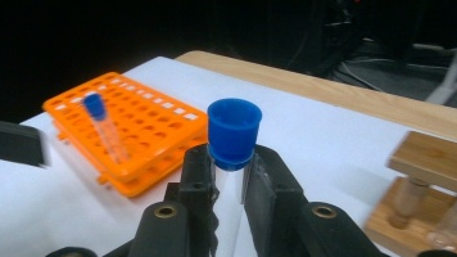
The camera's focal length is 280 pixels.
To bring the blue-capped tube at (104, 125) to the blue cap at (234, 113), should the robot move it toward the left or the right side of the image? right
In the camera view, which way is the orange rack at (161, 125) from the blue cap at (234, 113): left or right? left
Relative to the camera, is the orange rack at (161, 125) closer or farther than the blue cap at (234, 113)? farther
